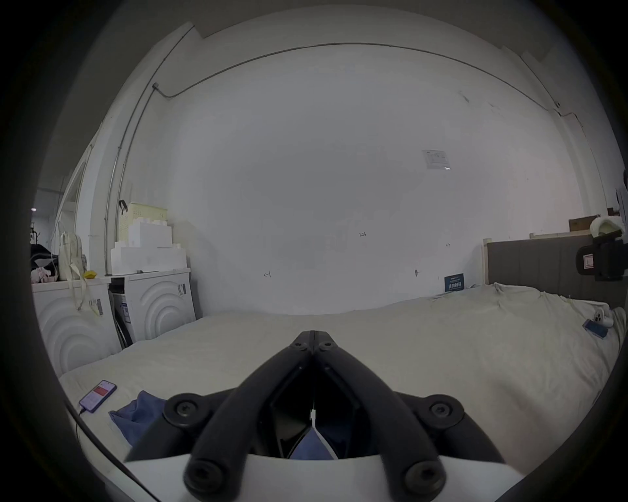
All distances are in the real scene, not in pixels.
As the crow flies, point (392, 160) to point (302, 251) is 89.4 centimetres.
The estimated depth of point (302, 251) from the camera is 118.7 centimetres.
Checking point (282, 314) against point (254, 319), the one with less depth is point (254, 319).
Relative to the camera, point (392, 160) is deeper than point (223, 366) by 62.7 centimetres.
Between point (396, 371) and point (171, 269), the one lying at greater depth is point (171, 269).
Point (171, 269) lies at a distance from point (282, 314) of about 84.5 centimetres.
